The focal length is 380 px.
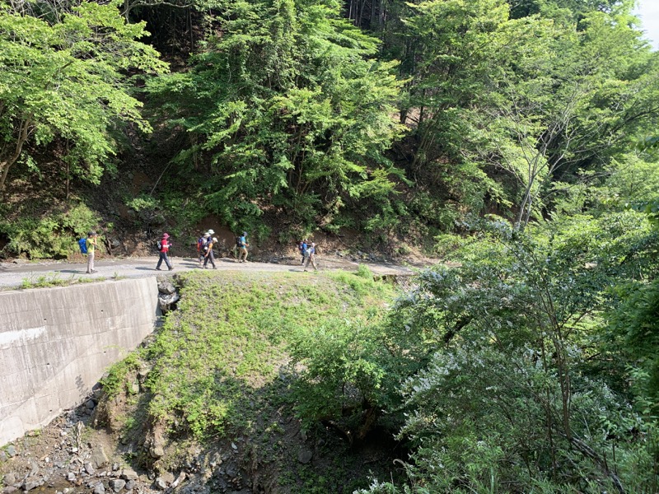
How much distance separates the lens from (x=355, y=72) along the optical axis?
17641 mm

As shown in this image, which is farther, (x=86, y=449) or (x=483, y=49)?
(x=483, y=49)

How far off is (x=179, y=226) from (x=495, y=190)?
53.8 ft

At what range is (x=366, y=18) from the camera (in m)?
30.2

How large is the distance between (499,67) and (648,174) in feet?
27.1

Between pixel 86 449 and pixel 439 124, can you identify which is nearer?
pixel 86 449

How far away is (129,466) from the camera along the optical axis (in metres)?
9.01

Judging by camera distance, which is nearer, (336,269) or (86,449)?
(86,449)

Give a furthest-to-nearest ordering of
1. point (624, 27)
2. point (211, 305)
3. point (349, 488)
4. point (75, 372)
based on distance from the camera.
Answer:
point (624, 27) → point (211, 305) → point (75, 372) → point (349, 488)

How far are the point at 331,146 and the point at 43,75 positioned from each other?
1037 centimetres

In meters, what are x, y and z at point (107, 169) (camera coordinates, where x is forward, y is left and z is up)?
(16.23, 9.59, 3.36)

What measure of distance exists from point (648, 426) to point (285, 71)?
1657 cm

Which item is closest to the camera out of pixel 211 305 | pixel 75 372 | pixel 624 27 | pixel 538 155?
pixel 75 372

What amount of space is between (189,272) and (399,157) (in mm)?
15891

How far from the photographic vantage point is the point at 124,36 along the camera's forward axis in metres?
11.5

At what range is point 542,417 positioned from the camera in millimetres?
4406

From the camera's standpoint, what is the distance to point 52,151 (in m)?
15.6

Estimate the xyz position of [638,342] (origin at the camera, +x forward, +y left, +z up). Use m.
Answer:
(4.61, -3.79, -1.18)

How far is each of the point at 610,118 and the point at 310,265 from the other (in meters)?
15.3

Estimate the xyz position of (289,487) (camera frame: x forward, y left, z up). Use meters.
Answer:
(8.05, 0.86, -5.16)

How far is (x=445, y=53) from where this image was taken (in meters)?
20.2

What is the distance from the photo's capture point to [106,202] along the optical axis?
1612 cm

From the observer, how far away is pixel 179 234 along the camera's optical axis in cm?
1656
